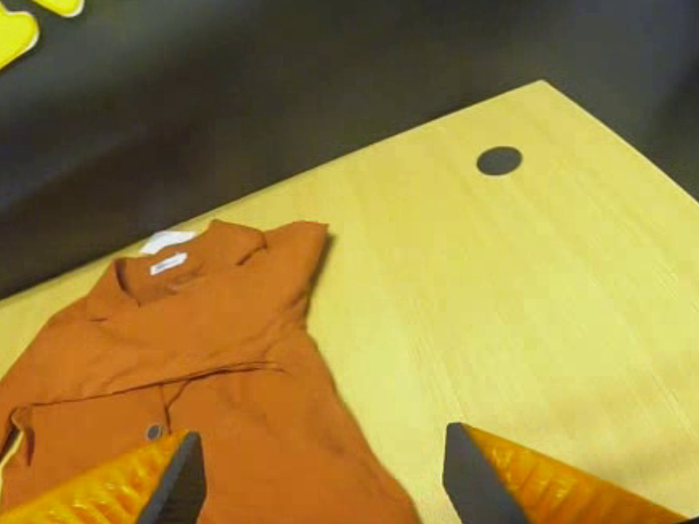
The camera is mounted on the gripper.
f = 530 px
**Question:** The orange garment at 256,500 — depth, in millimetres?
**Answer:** 367 millimetres

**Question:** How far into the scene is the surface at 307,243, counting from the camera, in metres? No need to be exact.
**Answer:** 0.58 metres

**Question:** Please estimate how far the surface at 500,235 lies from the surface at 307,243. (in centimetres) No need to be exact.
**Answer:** 21 centimetres

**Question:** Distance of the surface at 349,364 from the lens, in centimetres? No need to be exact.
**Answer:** 47 centimetres

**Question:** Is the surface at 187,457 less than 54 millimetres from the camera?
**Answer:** no

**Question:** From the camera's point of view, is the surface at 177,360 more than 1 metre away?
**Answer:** no

